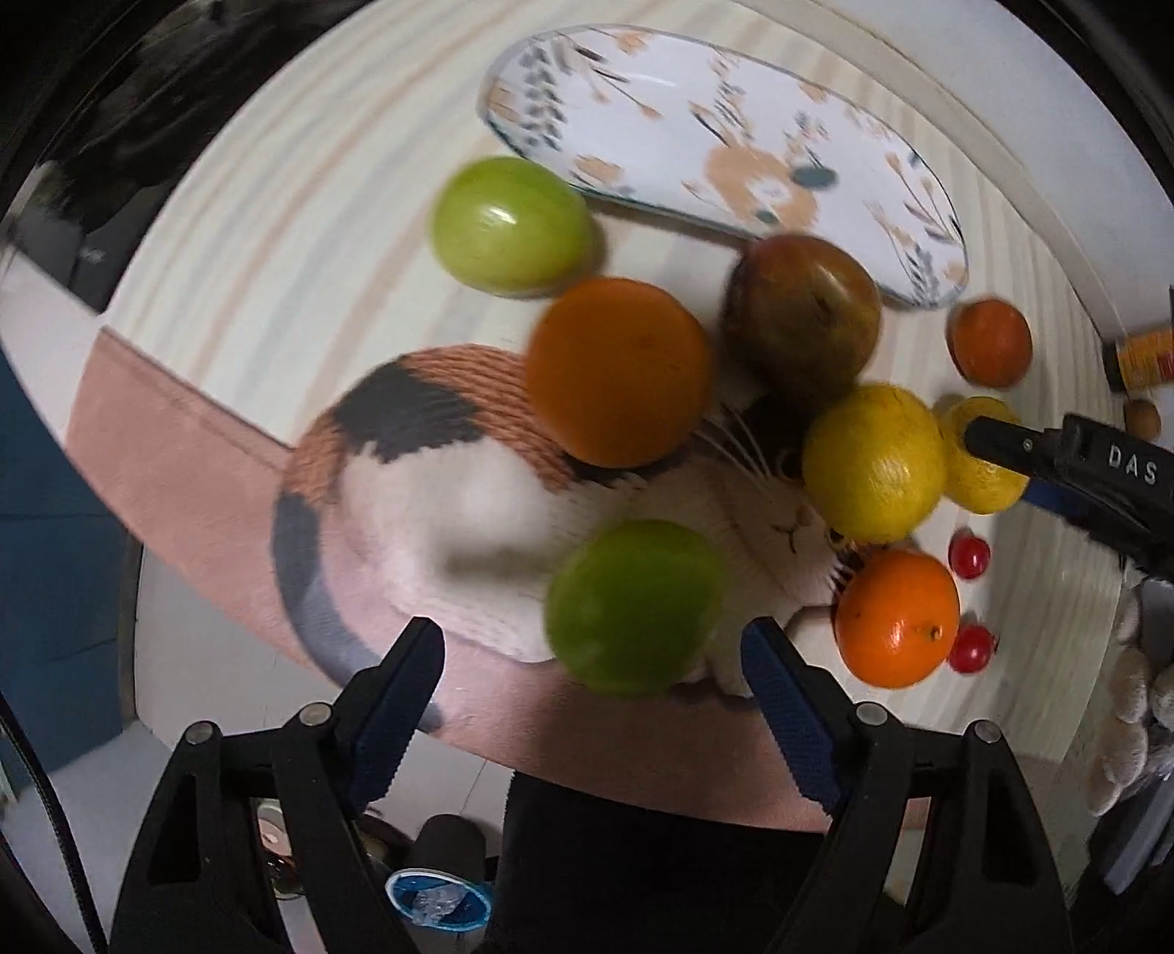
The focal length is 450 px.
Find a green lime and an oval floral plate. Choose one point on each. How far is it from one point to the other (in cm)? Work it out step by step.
Green lime: pixel (635, 605), depth ≈ 12.8 cm
Oval floral plate: pixel (727, 155), depth ≈ 17.3 cm
Difference across the image ≈ 21.4 cm
Depth difference = 17.3 − 12.8 = 4.5 cm
Total distance = √(difference across the image² + depth difference²) = √(21.4² + 4.5²) = 21.9 cm
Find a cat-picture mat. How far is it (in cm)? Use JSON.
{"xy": [412, 507], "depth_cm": 16.6}
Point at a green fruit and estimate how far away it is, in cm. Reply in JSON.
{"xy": [510, 223], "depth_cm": 12.6}
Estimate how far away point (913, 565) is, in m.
0.15
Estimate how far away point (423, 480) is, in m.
0.17
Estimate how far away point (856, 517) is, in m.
0.14
